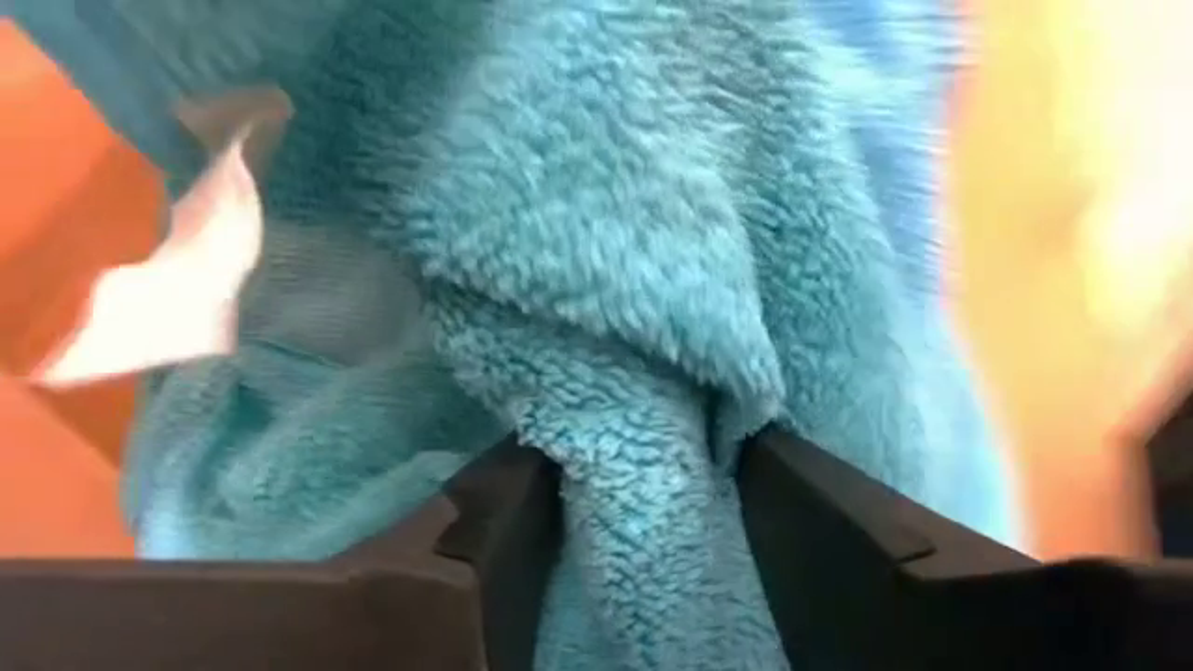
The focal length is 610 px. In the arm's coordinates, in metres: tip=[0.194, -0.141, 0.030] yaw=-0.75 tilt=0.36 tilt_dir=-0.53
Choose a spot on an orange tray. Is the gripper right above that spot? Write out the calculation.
Orange tray: at (54, 243)
Where the gripper would land: (656, 446)
Gap right in the image ~ -0.098 m
Gap up in the image ~ 0.037 m
Image right, in the arm's axes = (cos(yaw), sin(yaw)) = (cos(-0.75), sin(-0.75)) = (0.732, -0.682)
Image up, in the arm's axes = (-sin(yaw), cos(yaw)) = (0.682, 0.732)
Move = gap right * image right + gap up * image up = -0.098 * (0.732, -0.682) + 0.037 * (0.682, 0.732) = (-0.047, 0.094) m
New position = tip + move = (0.194, -0.141) + (-0.047, 0.094) = (0.147, -0.047) m
Length of the move = sqrt((-0.047)**2 + 0.094**2) = 0.105 m
Lined up (within 0.02 m)? 0.105 >= 0.02, so no
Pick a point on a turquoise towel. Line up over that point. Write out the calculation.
Turquoise towel: at (634, 541)
Where the gripper would land: (656, 446)
Gap right in the image ~ -0.014 m
Gap up in the image ~ -0.003 m
Image right, in the arm's axes = (cos(yaw), sin(yaw)) = (cos(-0.75), sin(-0.75)) = (0.732, -0.682)
Image up, in the arm's axes = (-sin(yaw), cos(yaw)) = (0.682, 0.732)
Move = gap right * image right + gap up * image up = -0.014 * (0.732, -0.682) + (-0.003) * (0.682, 0.732) = (-0.012, 0.007) m
New position = tip + move = (0.194, -0.141) + (-0.012, 0.007) = (0.182, -0.134) m
Length of the move = sqrt((-0.012)**2 + 0.007**2) = 0.014 m
Already lined up (within 0.02 m)? 0.014 < 0.02, so yes
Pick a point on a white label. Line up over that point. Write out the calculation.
White label: at (178, 280)
Where the gripper would land: (656, 446)
Gap right in the image ~ -0.079 m
Gap up in the image ~ 0.030 m
Image right, in the arm's axes = (cos(yaw), sin(yaw)) = (cos(-0.75), sin(-0.75)) = (0.732, -0.682)
Image up, in the arm's axes = (-sin(yaw), cos(yaw)) = (0.682, 0.732)
Move = gap right * image right + gap up * image up = -0.079 * (0.732, -0.682) + 0.030 * (0.682, 0.732) = (-0.037, 0.076) m
New position = tip + move = (0.194, -0.141) + (-0.037, 0.076) = (0.157, -0.065) m
Length of the move = sqrt((-0.037)**2 + 0.076**2) = 0.085 m
Already lined up (within 0.02 m)? 0.085 >= 0.02, so no
